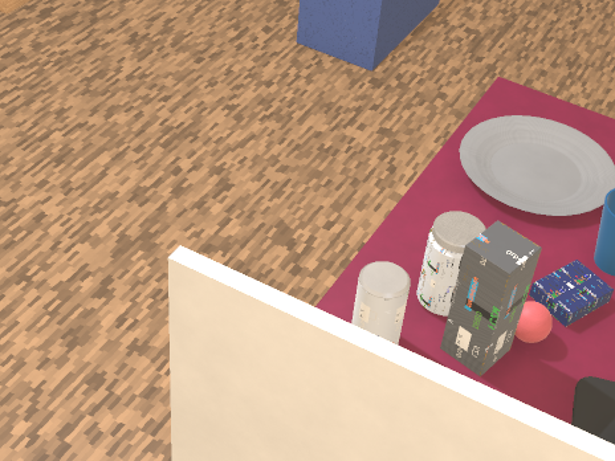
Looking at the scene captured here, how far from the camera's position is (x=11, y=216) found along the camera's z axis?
252.2 cm

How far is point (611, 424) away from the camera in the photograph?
1.294 metres

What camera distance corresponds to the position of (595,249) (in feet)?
5.007

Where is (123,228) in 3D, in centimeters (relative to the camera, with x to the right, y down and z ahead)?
(-44.5, -0.5, 252.1)

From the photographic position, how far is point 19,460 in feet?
6.615

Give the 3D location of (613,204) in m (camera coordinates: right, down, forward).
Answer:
(0.453, -0.038, 1.504)

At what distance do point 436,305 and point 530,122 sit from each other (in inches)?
19.65

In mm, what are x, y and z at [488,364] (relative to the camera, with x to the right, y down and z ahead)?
(239, 178, 1349)

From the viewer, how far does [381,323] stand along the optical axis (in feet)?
4.301

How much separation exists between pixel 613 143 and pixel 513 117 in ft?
0.593

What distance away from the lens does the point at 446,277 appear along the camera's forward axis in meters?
1.372

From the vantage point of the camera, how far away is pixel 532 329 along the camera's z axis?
4.477 feet

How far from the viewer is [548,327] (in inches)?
53.96

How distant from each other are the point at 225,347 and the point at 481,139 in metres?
0.842

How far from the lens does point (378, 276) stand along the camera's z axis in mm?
1301
